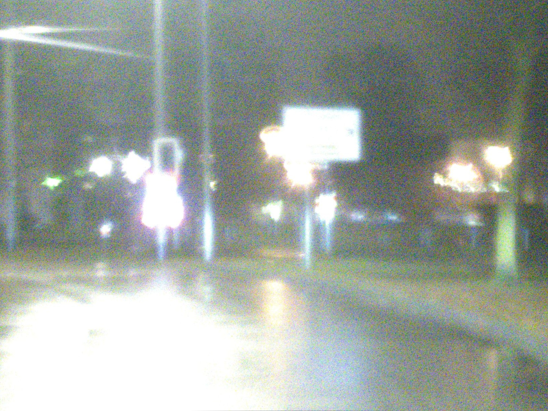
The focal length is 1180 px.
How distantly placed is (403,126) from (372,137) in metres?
0.74

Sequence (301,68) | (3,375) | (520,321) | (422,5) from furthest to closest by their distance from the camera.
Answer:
(301,68)
(422,5)
(520,321)
(3,375)

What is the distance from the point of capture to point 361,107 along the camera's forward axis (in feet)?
81.2

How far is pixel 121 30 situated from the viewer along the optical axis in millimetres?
48103

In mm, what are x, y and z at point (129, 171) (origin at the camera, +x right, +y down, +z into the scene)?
(-3784, -883, 30851)

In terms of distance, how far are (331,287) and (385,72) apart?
462 cm

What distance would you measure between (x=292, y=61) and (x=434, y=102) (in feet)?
10.2

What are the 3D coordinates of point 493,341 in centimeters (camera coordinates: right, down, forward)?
(246, 151, 1315)

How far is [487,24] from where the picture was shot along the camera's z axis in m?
20.1

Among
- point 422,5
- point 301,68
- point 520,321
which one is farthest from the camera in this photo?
point 301,68

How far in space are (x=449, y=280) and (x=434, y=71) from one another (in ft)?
14.8

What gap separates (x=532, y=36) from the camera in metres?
19.7

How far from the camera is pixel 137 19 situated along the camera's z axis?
4858 cm

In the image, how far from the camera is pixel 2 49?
28.6 meters

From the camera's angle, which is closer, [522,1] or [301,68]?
[522,1]

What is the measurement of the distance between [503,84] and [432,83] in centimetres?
282

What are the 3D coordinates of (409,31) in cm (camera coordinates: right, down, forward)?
(251, -320, 2169)

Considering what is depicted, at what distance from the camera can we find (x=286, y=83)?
2432cm

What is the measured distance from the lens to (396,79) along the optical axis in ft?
80.6

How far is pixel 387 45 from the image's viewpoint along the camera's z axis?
2446cm

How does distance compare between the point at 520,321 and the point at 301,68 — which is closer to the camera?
the point at 520,321

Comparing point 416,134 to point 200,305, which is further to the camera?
point 200,305

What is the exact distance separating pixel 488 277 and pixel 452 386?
13.8 m
